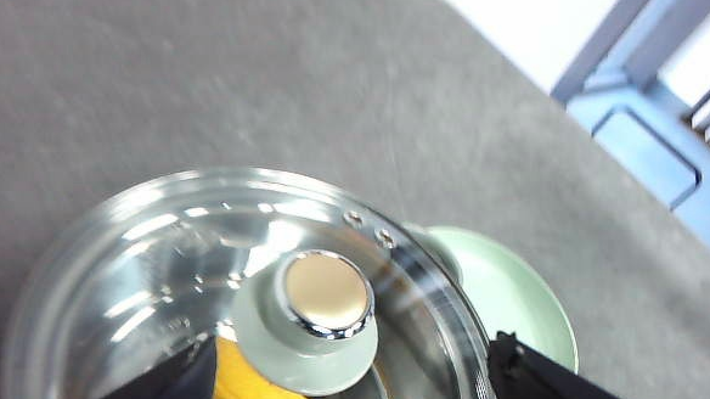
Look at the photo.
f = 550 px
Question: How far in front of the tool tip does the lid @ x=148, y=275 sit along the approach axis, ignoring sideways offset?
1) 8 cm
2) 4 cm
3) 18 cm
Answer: 3)

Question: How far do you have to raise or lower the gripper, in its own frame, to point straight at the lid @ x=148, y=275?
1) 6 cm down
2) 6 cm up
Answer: 1)

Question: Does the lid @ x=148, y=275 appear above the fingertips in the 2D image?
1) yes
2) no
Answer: 1)

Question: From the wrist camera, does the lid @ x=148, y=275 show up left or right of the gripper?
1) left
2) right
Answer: 1)

